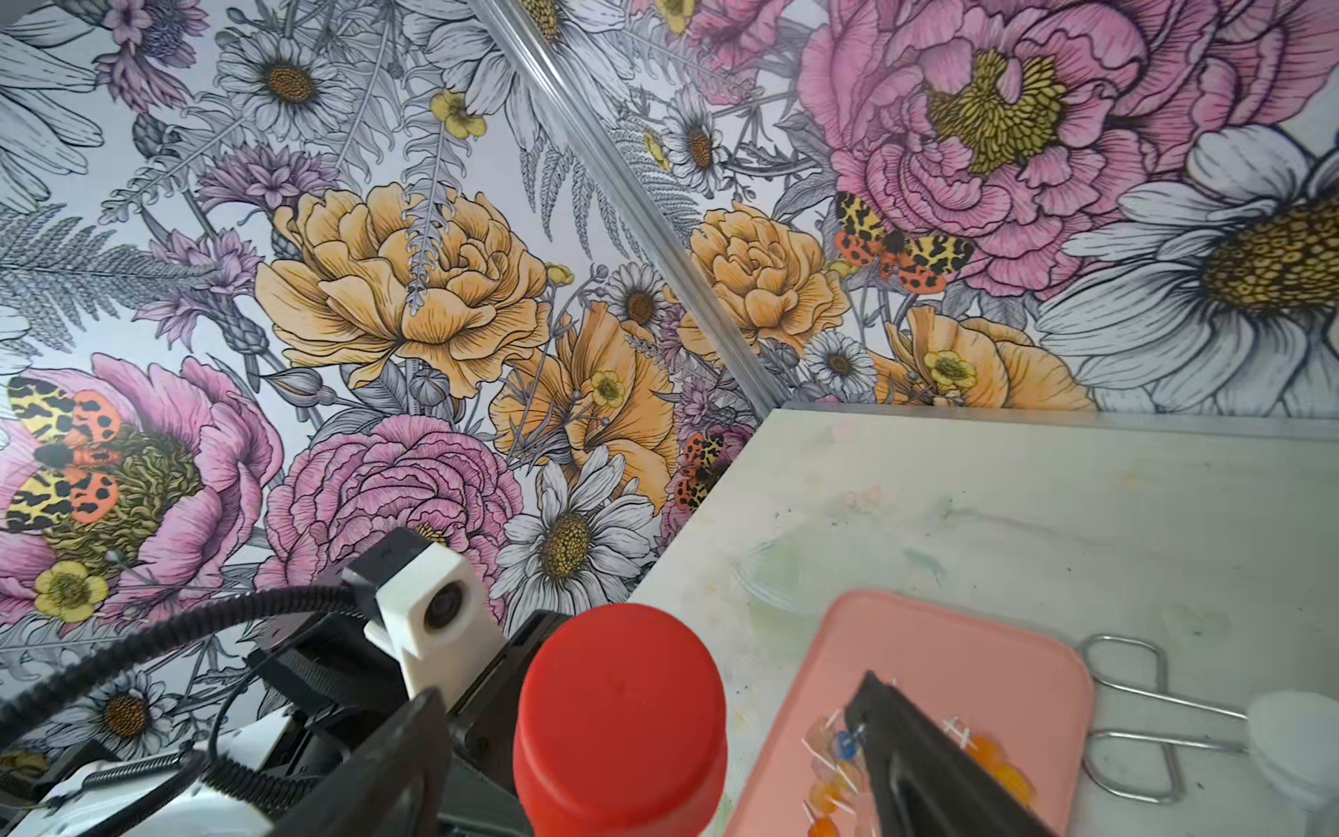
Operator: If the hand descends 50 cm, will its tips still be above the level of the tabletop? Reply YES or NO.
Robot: NO
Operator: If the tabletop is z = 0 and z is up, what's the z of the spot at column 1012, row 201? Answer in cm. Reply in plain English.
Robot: Relative to the tabletop, the height of the spot at column 1012, row 201 is 22.5 cm.
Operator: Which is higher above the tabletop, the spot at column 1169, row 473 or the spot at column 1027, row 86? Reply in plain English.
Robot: The one that's higher is the spot at column 1027, row 86.
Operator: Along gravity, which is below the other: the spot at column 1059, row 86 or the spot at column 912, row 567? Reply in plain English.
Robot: The one that's lower is the spot at column 912, row 567.
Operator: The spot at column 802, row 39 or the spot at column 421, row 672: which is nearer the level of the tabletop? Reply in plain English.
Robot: The one that's lower is the spot at column 421, row 672.
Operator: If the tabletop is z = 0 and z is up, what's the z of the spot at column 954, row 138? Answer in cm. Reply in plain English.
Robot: Relative to the tabletop, the height of the spot at column 954, row 138 is 29.5 cm.
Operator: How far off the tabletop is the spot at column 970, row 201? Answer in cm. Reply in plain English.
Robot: Measured up from the tabletop, the spot at column 970, row 201 is at 23.6 cm.
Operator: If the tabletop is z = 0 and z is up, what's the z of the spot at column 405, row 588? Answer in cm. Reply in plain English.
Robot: Measured up from the tabletop, the spot at column 405, row 588 is at 39.8 cm.
